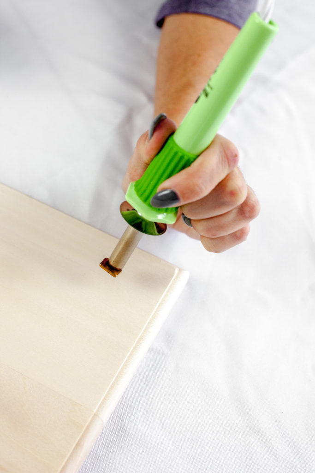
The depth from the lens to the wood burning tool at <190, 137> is 14.2 inches.
